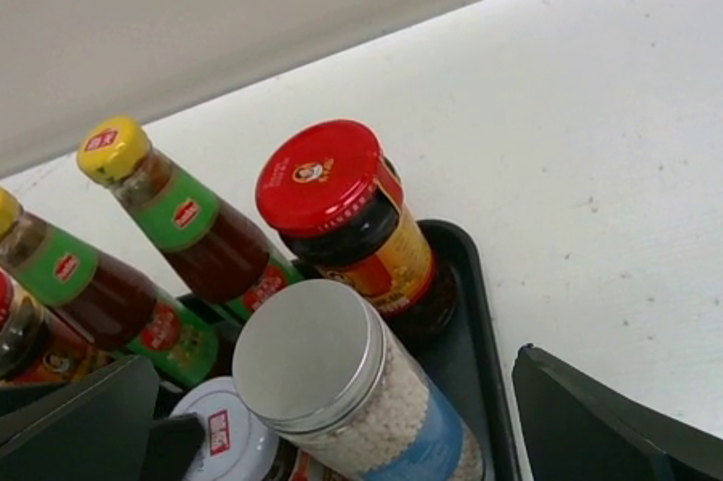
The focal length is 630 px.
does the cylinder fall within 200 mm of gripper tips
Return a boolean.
True
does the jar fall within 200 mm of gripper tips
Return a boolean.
True
